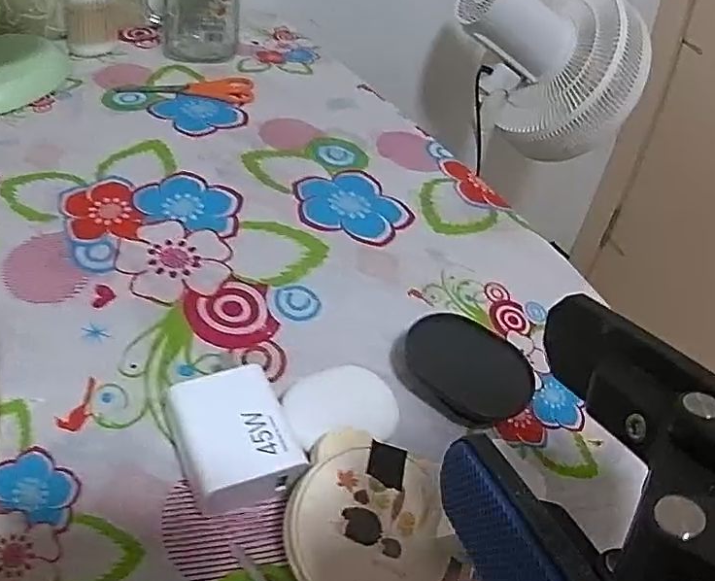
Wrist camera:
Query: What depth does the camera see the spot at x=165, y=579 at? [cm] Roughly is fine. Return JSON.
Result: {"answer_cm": 21}
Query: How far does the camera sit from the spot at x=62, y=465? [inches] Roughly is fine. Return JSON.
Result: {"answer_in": 9}
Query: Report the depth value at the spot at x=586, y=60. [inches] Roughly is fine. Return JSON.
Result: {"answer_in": 29}
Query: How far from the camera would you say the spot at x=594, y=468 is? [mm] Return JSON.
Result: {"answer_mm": 292}
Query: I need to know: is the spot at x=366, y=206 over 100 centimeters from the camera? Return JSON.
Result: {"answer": false}
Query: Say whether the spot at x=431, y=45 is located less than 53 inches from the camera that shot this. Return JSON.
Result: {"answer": true}
